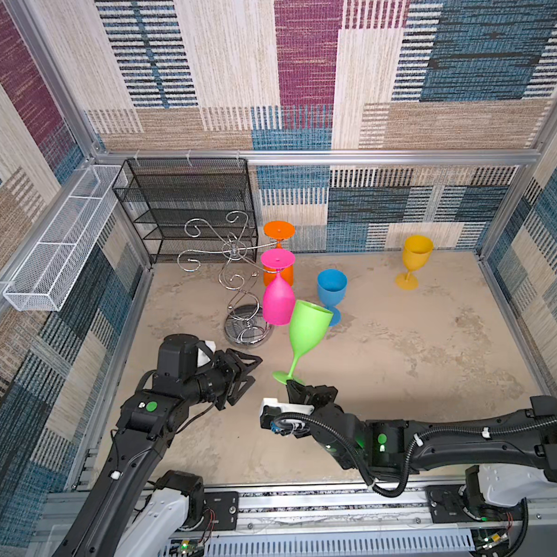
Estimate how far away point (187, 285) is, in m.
1.169
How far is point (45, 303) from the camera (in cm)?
65.0
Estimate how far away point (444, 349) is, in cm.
100.7
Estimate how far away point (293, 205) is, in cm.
113.2
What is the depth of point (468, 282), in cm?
116.9
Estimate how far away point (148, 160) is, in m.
0.938
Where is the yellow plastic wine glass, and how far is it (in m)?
(416, 252), 1.024 m
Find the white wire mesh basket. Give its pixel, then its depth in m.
(44, 282), 0.709 m
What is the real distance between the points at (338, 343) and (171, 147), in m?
0.716
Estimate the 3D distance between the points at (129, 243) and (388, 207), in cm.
86.5
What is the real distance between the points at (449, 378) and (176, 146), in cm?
96.8
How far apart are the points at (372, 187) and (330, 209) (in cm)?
15.0
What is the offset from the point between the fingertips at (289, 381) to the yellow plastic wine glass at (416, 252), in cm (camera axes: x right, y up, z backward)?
35.8, 29.7, -29.7
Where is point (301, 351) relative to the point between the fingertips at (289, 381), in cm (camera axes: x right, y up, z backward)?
2.5, 6.0, -1.2
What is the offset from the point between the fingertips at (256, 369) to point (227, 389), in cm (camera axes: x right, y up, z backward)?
-4.2, -1.6, 9.4
